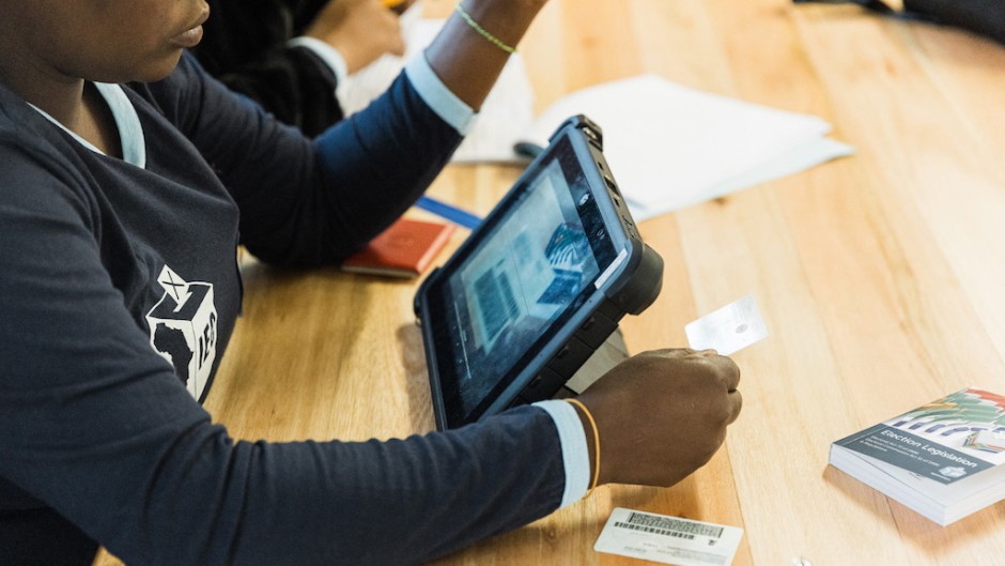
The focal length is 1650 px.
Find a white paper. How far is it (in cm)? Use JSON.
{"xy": [689, 139], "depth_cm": 163.1}
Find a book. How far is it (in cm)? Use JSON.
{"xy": [401, 248], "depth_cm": 147.2}
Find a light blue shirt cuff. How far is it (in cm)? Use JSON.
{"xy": [570, 448], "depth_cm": 106.0}
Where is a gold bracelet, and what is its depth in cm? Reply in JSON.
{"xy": [594, 440], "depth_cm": 106.8}
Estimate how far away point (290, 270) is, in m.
1.479
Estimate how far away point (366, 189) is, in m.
1.447
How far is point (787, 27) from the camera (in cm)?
192.6
